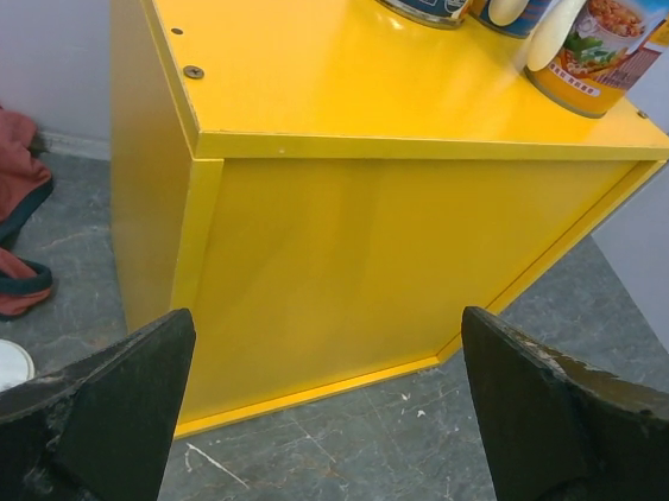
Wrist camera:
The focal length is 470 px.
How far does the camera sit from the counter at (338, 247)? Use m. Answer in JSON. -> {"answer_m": 0.271}
